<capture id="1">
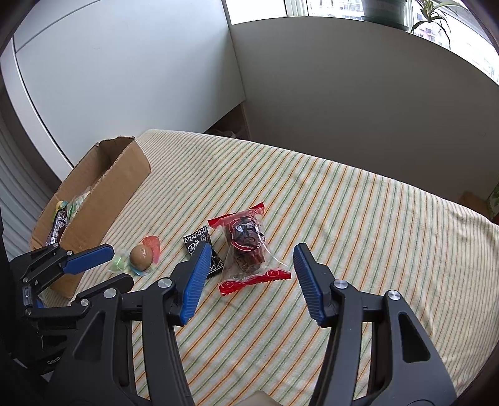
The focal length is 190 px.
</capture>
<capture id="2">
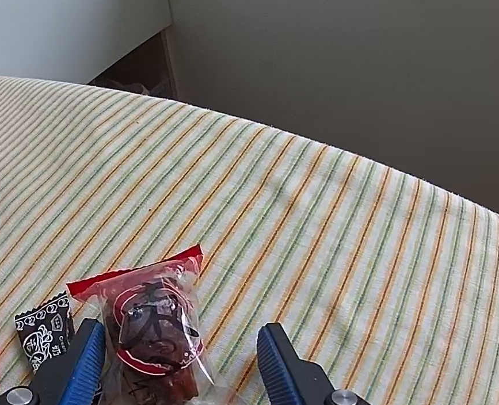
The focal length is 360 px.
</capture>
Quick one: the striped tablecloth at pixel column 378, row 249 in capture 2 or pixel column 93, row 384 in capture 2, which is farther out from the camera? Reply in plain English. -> It's the striped tablecloth at pixel column 378, row 249 in capture 2.
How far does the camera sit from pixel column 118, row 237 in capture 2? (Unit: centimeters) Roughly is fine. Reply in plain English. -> I'd estimate 16 cm.
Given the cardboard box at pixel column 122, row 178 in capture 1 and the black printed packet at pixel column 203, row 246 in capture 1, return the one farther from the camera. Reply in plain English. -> It would be the cardboard box.
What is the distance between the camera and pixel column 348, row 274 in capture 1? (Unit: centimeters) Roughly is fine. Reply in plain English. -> Approximately 14 cm.
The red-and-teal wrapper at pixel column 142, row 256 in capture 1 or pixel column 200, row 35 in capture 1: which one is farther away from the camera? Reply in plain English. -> The more distant is pixel column 200, row 35 in capture 1.
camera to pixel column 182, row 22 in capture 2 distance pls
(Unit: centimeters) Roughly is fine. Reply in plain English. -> That's 63 cm.
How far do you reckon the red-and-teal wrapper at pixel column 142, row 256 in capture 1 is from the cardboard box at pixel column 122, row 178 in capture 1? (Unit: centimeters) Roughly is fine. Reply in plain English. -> The distance is about 12 cm.
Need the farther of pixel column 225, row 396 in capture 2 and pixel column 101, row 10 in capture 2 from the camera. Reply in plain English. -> Pixel column 101, row 10 in capture 2, I'd say.
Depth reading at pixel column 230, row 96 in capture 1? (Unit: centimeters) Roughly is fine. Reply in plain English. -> Approximately 62 cm.
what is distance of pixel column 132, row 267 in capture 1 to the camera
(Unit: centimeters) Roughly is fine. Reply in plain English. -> About 17 cm.
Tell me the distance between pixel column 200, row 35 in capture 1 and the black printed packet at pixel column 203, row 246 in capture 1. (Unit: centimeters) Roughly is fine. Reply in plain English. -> That's roughly 60 cm.
